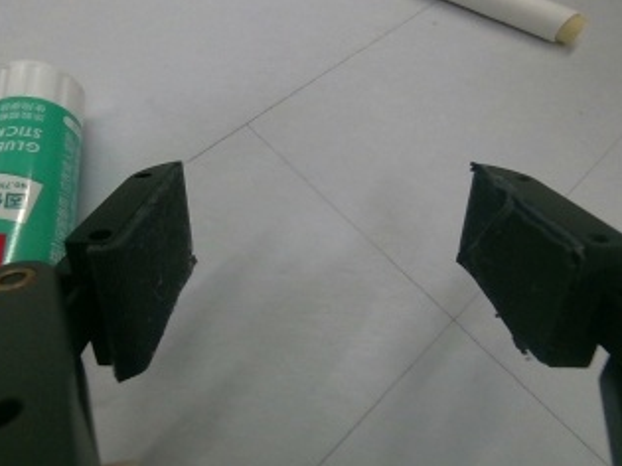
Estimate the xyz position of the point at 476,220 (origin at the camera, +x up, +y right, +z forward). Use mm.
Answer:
(3, 35, 92)

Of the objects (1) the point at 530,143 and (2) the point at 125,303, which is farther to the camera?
(1) the point at 530,143

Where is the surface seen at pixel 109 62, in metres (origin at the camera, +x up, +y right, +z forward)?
(0.063, -0.074, 0.154)

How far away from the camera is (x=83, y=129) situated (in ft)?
0.458

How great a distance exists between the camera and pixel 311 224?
132mm

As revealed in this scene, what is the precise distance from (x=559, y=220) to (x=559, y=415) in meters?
0.068

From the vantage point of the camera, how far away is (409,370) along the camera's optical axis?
0.115 metres

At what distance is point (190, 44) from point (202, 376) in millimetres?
123

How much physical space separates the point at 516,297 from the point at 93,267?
0.075 metres

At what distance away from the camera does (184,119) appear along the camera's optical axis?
0.145 m

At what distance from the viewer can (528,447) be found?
0.109 meters

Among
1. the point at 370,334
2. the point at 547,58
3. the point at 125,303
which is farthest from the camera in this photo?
the point at 547,58

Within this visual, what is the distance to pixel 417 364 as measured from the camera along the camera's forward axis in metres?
0.116

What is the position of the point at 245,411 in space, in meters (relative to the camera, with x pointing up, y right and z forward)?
(-0.045, -0.016, 0.106)

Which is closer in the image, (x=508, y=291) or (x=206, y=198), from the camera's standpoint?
(x=508, y=291)

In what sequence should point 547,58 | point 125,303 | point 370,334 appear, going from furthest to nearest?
point 547,58
point 370,334
point 125,303

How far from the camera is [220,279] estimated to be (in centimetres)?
12.1

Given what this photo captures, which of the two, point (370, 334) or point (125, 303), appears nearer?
point (125, 303)

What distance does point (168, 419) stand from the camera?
0.340 ft

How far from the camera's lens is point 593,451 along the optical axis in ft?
0.361

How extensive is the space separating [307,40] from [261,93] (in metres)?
0.033

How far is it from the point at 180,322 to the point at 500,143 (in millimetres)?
123

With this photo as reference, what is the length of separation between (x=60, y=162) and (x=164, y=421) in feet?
0.239
